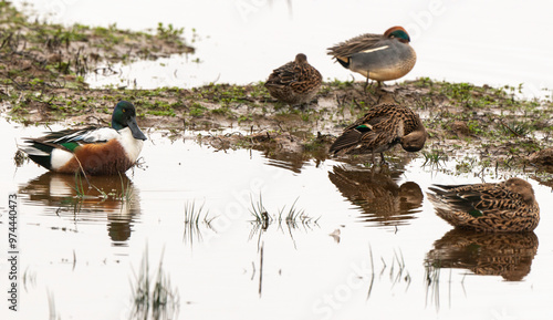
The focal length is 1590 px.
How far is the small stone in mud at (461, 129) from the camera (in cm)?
2003.1
